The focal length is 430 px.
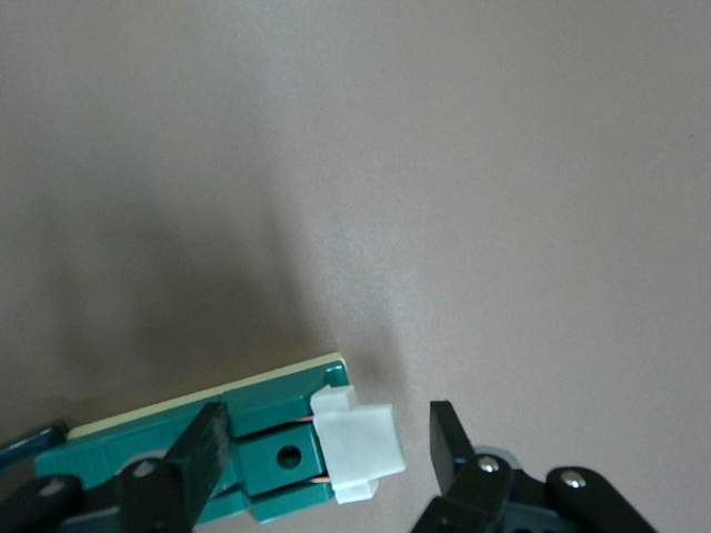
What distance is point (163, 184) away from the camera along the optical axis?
0.631ft

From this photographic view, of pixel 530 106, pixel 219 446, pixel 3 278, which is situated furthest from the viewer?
pixel 530 106

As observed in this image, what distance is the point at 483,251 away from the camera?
0.217 m

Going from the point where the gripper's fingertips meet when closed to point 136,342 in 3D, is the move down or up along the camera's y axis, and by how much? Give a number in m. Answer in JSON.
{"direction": "up", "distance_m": 0.027}

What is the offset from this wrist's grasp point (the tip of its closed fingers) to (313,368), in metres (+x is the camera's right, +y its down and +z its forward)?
(-0.008, -0.017, 0.021)

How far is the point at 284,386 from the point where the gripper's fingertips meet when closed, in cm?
2.3

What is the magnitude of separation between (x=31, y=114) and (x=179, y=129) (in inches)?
2.39

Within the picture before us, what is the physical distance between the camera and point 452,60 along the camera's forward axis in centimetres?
21.7

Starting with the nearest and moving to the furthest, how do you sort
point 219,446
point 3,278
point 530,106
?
point 219,446, point 3,278, point 530,106

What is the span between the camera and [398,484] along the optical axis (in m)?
0.208

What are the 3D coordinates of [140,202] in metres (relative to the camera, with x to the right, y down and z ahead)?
(-0.097, -0.029, 0.190)

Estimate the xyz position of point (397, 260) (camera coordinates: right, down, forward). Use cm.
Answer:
(1.9, -0.4, 21.0)

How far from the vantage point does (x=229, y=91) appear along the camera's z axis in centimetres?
19.8

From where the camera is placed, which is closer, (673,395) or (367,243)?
(367,243)

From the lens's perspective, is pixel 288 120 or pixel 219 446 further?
pixel 288 120

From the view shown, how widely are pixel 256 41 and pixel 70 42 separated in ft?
0.262

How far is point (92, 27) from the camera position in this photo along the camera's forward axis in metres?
0.189

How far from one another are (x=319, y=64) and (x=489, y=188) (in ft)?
0.339

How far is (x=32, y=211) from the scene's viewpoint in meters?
0.183

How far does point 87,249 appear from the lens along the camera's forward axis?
186 millimetres

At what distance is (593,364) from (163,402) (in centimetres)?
21.4

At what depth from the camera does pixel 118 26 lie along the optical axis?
0.191m

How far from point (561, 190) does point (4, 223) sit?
26.2cm

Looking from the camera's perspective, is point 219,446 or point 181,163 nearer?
point 219,446

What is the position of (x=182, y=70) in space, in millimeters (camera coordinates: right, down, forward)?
(-80, -90, 195)

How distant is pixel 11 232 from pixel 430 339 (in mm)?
192

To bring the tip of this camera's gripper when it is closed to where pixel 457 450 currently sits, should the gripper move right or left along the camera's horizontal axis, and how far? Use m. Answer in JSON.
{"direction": "right", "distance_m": 0.039}
